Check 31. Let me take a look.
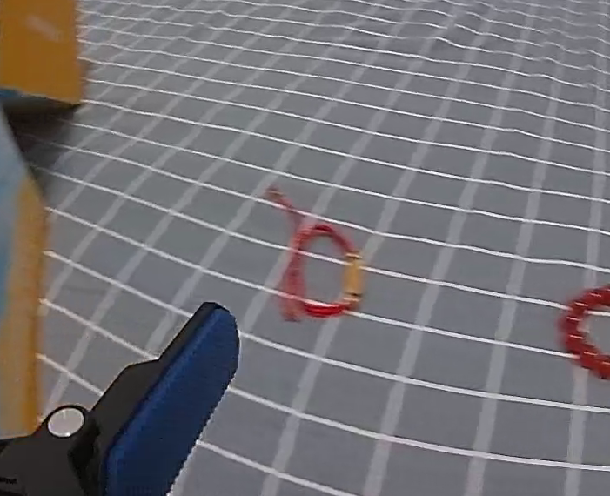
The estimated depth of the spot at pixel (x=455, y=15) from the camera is 60.1 cm.
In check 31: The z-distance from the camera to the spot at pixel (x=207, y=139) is 46.9 cm.
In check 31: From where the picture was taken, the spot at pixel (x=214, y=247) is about 37.9 cm away.
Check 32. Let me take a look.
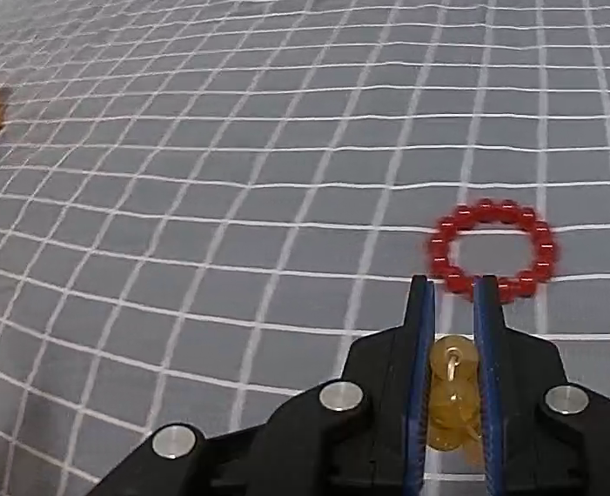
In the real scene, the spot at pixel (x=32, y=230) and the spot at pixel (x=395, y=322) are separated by 30.2 cm, point to point.
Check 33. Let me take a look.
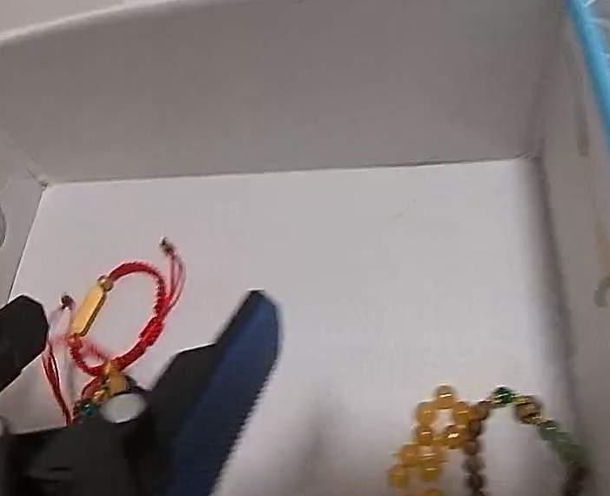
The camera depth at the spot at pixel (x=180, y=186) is 31.7 cm.
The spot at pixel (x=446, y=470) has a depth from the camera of 20.9 cm.
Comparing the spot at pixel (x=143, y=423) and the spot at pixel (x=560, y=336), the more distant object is the spot at pixel (x=560, y=336).
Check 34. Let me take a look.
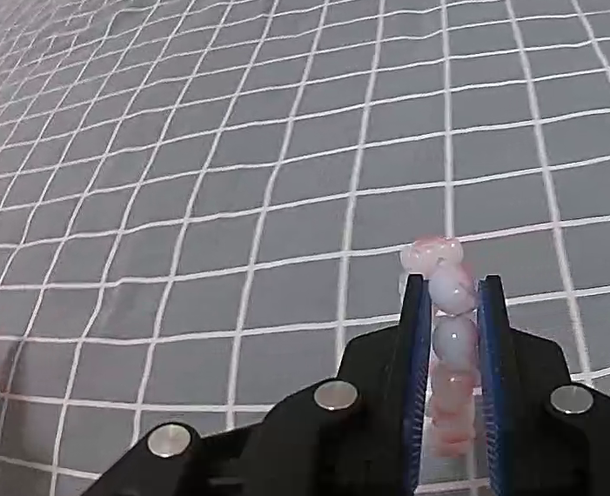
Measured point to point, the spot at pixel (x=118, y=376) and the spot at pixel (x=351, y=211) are 14.9 cm apart.
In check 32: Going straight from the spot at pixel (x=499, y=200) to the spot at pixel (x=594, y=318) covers 9.5 cm.
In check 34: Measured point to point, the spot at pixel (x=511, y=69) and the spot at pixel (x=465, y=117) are 5.2 cm apart.
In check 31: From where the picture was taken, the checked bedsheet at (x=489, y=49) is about 54.2 cm away.
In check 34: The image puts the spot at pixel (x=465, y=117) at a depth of 28.6 cm.
